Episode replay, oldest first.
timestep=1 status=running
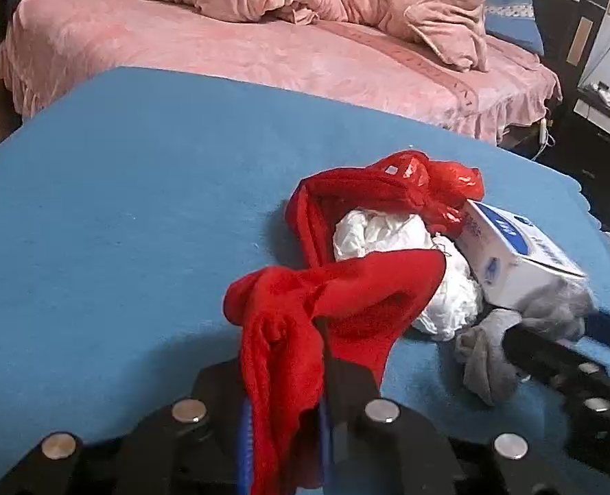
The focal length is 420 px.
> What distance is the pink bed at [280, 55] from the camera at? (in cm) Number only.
72.0
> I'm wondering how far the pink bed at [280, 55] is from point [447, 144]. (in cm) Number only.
42.4
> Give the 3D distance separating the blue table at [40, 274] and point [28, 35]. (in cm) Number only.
111.1
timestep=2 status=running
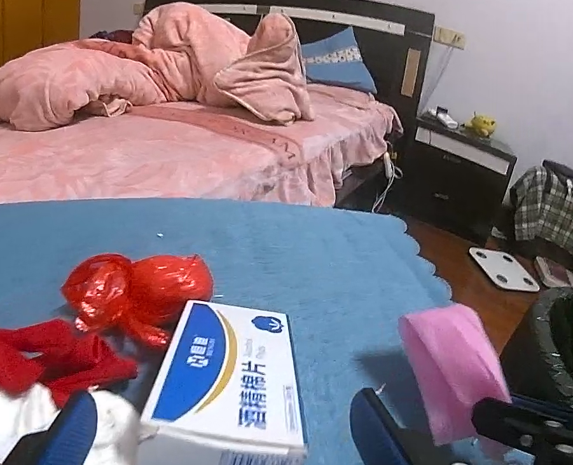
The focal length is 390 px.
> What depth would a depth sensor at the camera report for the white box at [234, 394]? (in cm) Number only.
12.8
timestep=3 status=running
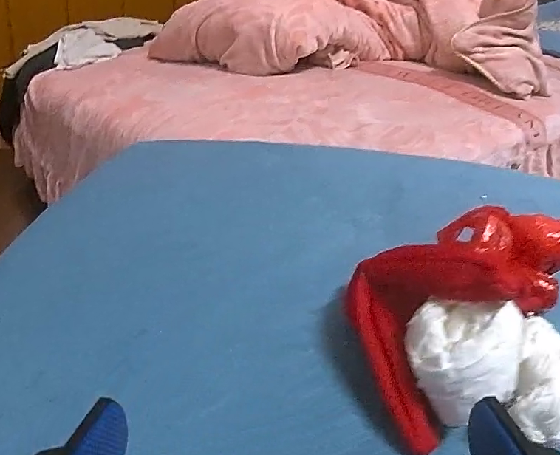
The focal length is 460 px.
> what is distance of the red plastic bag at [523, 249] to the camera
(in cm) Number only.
23.7
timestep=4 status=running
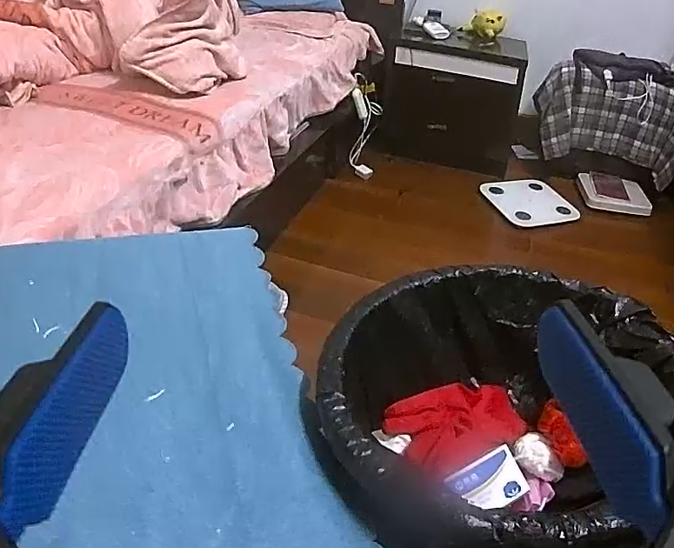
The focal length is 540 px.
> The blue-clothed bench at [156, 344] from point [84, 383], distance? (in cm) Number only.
38.3
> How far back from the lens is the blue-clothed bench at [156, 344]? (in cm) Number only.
46.2
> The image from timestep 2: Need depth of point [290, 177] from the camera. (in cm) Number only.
90.9
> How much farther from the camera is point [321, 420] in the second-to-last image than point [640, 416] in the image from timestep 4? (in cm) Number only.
9.8
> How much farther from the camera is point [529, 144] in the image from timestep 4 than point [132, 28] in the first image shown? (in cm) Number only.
138.1
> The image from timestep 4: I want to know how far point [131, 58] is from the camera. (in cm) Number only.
106.1
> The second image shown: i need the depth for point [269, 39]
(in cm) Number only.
100.1
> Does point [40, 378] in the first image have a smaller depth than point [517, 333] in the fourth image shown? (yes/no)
Yes
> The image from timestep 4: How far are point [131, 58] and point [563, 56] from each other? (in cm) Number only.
170.3
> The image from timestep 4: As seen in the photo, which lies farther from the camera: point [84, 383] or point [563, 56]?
point [563, 56]
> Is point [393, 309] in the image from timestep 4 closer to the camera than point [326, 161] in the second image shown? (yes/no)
Yes
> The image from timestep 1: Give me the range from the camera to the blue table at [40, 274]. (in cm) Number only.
19.6
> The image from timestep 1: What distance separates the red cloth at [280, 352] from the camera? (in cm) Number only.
9.7
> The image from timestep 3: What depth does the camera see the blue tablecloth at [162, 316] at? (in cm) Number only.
23.5
